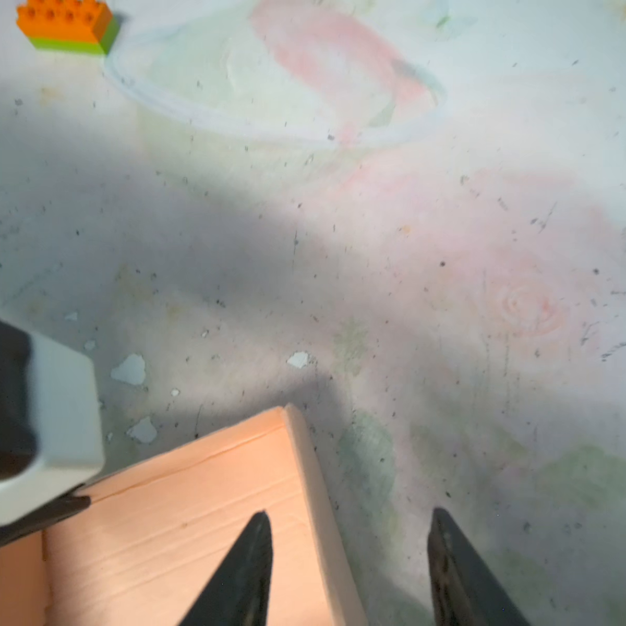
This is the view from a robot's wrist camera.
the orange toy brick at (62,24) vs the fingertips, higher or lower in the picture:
Higher.
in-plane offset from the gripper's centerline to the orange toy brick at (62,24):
0.214 meters left, 0.161 meters up.
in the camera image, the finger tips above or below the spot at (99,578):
Above.
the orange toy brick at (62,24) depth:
0.274 meters.
